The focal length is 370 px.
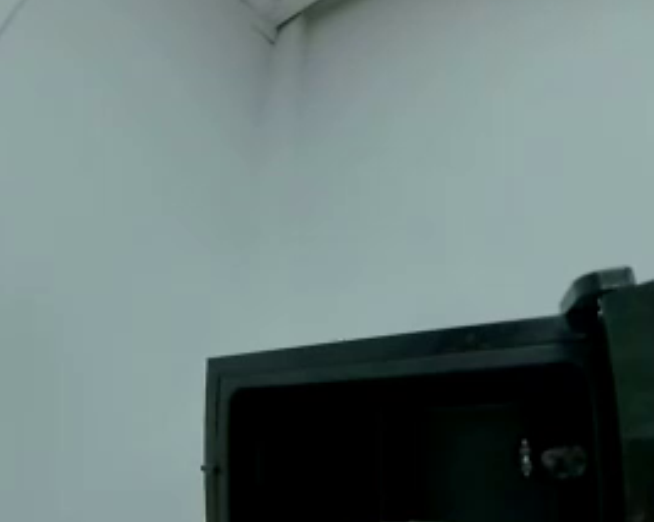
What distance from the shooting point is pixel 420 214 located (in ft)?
3.148

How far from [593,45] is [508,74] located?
261 mm

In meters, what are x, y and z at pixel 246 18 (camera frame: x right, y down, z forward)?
(-0.394, -1.093, 1.614)

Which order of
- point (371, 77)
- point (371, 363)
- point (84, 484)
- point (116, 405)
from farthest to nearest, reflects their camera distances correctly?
point (371, 77) → point (116, 405) → point (84, 484) → point (371, 363)

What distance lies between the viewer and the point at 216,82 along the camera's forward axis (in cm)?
139.2

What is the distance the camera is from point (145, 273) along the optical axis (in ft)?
3.283

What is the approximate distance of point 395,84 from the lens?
1194 mm

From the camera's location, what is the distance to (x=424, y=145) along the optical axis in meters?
1.031

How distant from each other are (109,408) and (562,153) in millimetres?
1246

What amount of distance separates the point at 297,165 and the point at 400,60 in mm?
505

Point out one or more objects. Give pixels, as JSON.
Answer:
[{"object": "fridge", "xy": [410, 439]}]

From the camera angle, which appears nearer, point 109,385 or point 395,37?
point 109,385

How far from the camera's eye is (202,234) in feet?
3.856

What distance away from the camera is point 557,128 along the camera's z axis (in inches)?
31.94

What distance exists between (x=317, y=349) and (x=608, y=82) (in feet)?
3.332

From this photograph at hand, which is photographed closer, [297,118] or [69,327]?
[69,327]

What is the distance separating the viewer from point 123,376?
2.843 feet

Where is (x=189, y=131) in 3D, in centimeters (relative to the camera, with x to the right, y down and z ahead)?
(-45.7, -43.3, 124.2)
